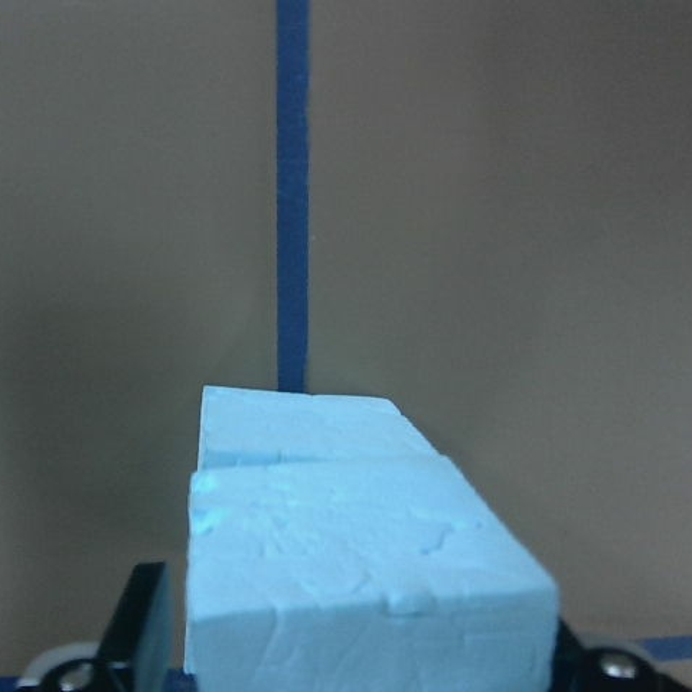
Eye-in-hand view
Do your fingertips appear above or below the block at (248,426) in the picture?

below

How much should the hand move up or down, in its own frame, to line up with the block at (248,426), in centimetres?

3.2 up

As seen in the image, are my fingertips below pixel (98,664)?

no

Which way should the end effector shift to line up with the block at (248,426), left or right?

left

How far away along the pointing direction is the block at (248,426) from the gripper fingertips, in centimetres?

3.3

